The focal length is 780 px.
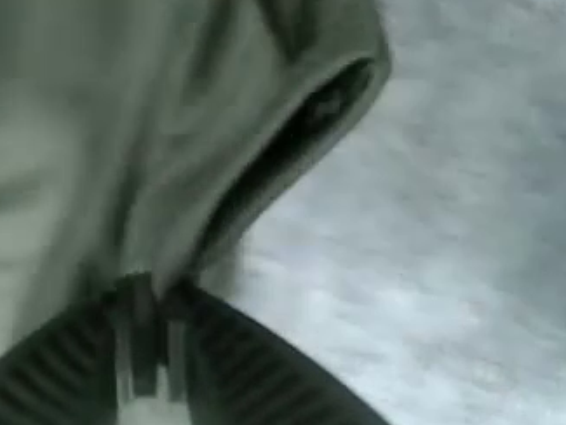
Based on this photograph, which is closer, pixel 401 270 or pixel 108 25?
pixel 108 25

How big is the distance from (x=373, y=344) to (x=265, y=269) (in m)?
0.032

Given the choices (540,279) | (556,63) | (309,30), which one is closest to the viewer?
(309,30)

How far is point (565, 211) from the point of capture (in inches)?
6.93

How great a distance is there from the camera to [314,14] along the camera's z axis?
13.9 centimetres

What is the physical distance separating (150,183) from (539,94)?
0.265ft

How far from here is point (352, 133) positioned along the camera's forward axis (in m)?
0.168

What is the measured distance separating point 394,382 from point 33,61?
112mm

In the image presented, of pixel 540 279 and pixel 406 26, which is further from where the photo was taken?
pixel 540 279

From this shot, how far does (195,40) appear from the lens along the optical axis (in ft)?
0.478

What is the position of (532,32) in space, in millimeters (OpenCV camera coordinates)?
(49, -36, 159)

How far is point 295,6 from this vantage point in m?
0.141

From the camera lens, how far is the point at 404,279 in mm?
183

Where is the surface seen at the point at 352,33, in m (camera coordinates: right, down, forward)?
(0.012, -0.031, 0.136)

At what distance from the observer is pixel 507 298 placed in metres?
0.185

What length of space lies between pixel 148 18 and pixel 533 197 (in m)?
0.090

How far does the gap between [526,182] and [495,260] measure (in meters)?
0.019

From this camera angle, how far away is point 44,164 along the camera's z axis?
0.154 meters

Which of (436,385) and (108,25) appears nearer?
(108,25)

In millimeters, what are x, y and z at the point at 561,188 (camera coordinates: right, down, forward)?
(59, -5, 174)

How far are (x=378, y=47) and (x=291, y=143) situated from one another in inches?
0.90

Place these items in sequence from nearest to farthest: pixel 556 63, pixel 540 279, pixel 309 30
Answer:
pixel 309 30, pixel 556 63, pixel 540 279

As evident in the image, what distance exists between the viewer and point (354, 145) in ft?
0.554
